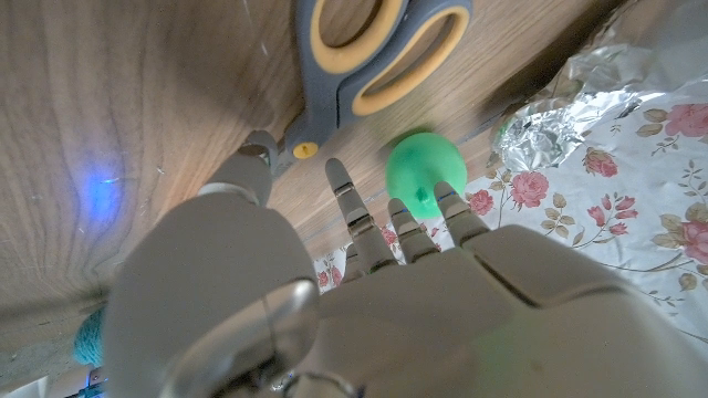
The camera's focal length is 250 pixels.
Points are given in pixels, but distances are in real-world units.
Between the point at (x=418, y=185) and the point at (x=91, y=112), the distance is 19.5 cm.
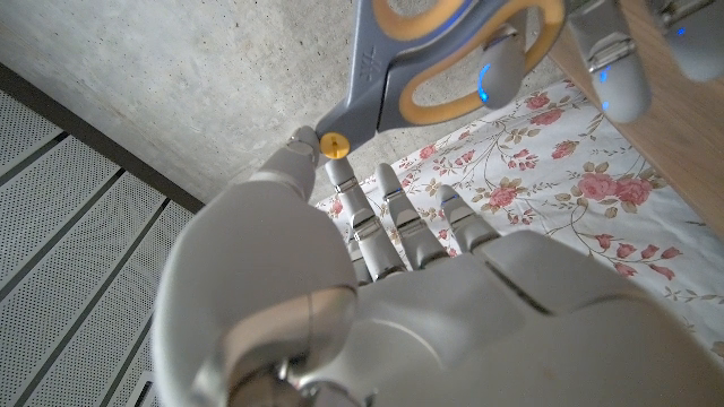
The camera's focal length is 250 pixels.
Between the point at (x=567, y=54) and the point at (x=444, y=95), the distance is 32.1 cm.
